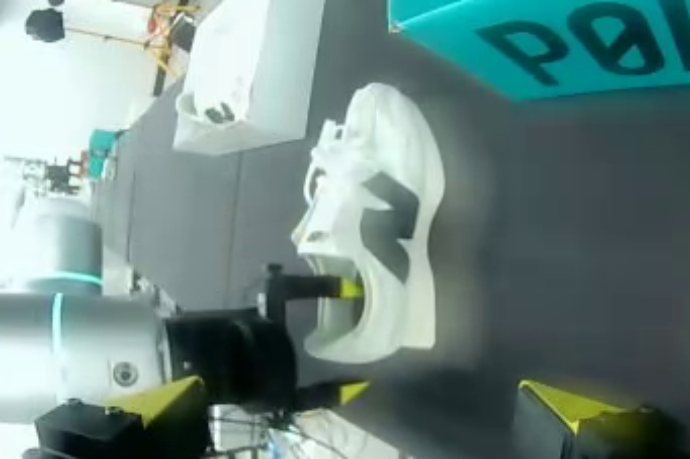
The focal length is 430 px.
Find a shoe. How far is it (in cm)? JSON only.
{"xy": [373, 182], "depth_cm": 40.0}
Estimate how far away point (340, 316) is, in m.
0.405
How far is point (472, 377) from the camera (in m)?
0.379
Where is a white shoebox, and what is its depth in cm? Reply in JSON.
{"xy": [229, 81], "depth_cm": 67.8}
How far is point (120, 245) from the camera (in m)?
1.928
